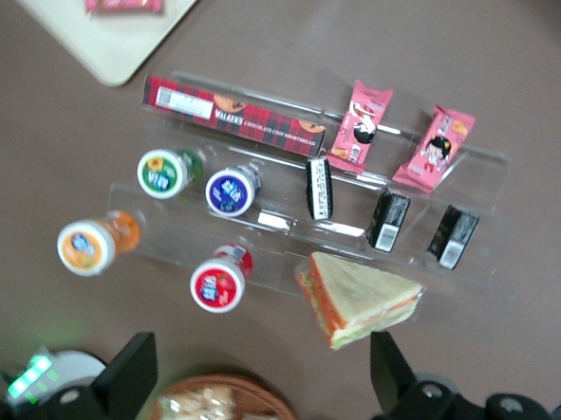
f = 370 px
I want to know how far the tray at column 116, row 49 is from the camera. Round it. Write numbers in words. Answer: fifty-seven centimetres
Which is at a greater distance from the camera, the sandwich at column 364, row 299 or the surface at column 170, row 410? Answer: the surface at column 170, row 410
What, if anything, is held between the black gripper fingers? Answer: The gripper isn't holding anything.
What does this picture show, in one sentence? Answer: A clear stepped stand on a brownish-grey surface holds small round-lidded bottles, pink packets, dark wrapped items and a long red plaid box, with a sandwich beside them and black gripper fingers at the bottom edge.
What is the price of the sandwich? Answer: The photo doesn't show a price for the sandwich, so I can't tell.
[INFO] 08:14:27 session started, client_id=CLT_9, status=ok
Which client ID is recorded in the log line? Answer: The client ID is CLT_9.
